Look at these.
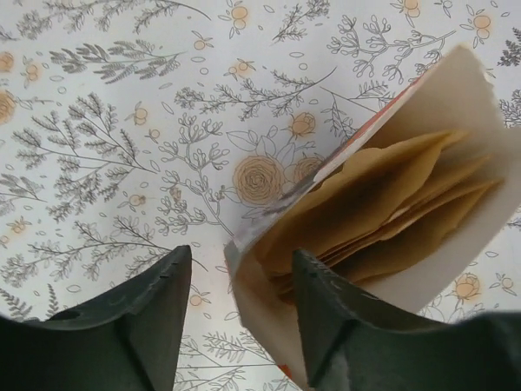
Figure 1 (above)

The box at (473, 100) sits 4.6 inches from the gripper's fingertips.
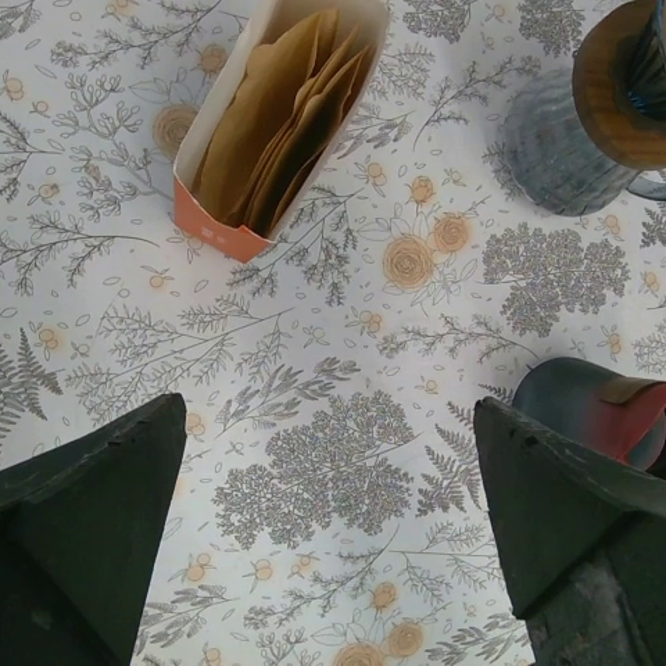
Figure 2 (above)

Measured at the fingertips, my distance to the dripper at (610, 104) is 11.0 inches.
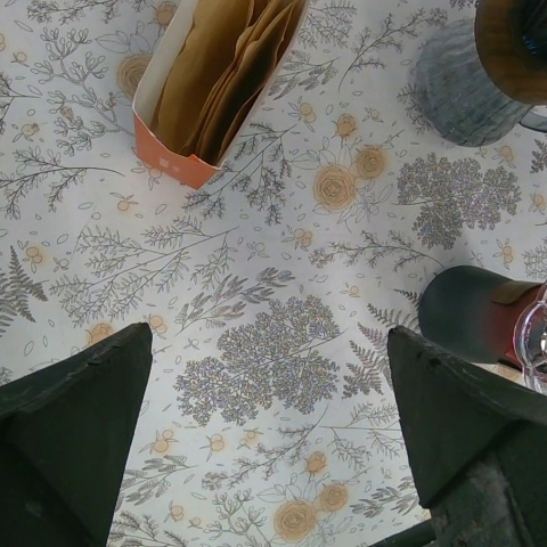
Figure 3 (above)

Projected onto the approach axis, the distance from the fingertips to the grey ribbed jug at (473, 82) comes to 9.7 inches.
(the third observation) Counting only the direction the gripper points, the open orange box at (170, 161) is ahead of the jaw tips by 7.1 inches.
